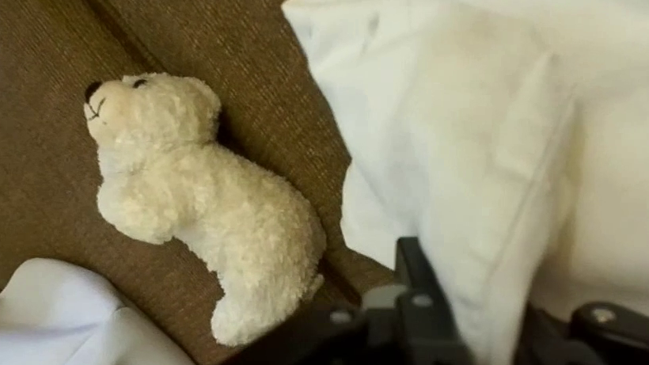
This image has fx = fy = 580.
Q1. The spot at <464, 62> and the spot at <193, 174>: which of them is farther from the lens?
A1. The spot at <193, 174>

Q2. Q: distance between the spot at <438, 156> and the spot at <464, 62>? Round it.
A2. ~0.03 metres

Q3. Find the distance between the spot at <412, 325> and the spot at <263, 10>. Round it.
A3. ~0.21 metres

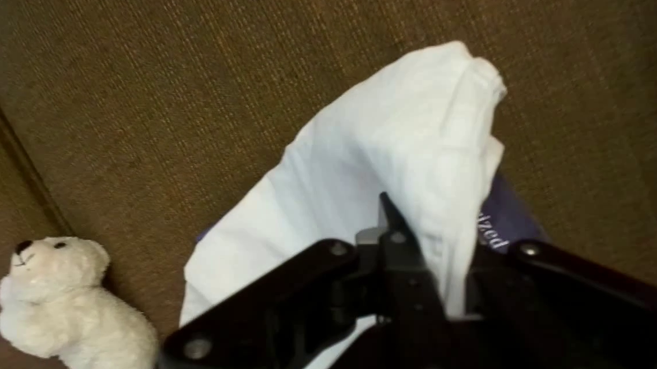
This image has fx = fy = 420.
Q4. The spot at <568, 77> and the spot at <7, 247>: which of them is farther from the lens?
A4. The spot at <7, 247>

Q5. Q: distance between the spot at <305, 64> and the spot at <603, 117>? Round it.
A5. ~0.20 metres

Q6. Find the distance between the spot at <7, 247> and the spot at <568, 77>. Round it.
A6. ~0.50 metres

